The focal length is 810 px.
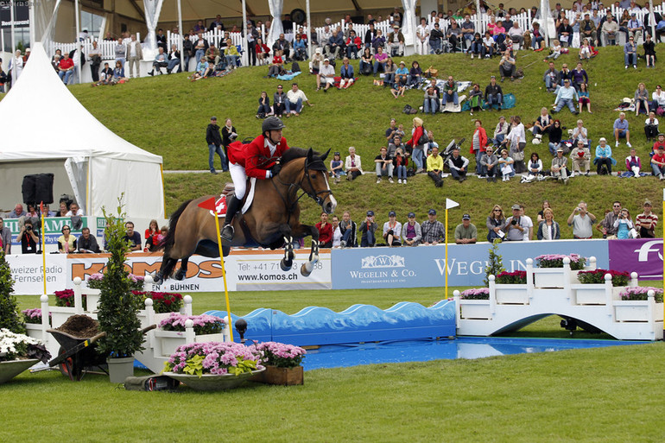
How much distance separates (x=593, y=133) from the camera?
90.4 feet

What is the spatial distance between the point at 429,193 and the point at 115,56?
805 inches

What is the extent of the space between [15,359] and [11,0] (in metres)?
34.8

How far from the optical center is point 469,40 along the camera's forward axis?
3444 centimetres

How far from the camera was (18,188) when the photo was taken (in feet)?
89.6

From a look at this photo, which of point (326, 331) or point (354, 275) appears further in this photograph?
point (354, 275)

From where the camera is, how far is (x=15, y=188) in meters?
27.3

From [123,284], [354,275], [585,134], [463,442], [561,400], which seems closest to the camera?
[463,442]

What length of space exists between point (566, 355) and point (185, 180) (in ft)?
63.2

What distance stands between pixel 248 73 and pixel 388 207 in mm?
13706

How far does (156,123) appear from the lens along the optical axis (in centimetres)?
3250

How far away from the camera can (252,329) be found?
37.4ft

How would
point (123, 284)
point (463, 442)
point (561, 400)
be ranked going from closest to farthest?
point (463, 442)
point (561, 400)
point (123, 284)

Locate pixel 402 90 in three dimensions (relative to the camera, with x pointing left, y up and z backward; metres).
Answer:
(-2.75, 5.13, -31.61)

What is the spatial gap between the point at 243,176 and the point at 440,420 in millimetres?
5838

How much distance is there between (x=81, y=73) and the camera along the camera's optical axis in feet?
127

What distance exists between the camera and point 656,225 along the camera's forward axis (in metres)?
21.4

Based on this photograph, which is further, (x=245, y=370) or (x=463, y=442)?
(x=245, y=370)

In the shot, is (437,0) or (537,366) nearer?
(537,366)

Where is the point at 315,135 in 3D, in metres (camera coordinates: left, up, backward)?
(0.61, 3.13, -29.34)

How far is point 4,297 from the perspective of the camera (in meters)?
9.85

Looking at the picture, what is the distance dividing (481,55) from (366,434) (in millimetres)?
29234

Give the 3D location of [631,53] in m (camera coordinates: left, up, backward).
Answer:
(-11.56, 6.51, -31.27)
